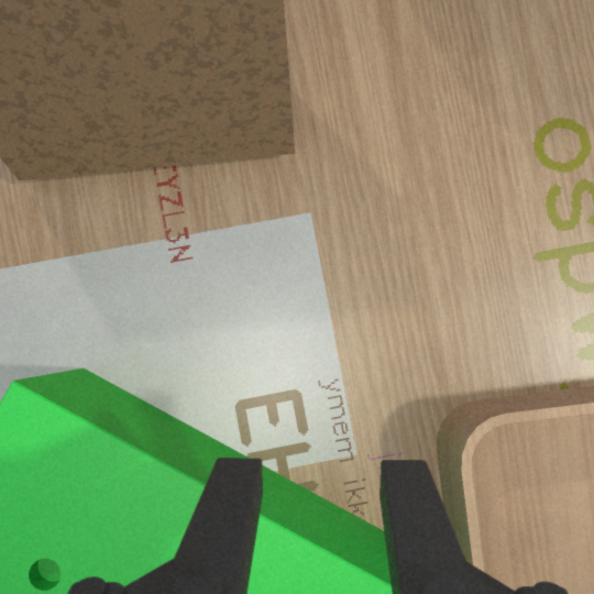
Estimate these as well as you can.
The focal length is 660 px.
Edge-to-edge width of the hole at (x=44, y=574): 0.3 in
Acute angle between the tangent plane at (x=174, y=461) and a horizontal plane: 89°
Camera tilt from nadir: 3°
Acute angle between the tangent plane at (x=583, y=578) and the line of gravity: 90°
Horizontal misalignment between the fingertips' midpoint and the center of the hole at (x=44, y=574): 3.2 in
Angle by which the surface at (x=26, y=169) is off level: 71°
